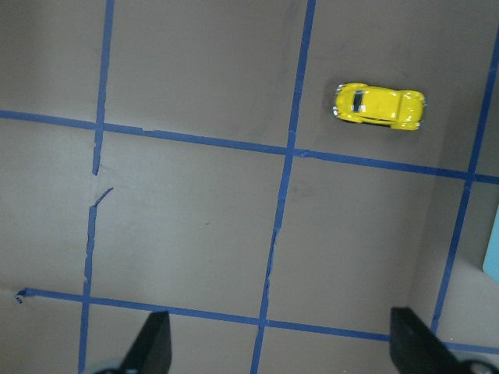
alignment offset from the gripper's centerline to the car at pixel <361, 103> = right by 12.3 cm and up by 13.5 cm
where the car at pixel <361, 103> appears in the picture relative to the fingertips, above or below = above
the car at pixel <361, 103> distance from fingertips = 34.8 cm
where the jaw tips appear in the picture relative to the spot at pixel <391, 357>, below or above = above
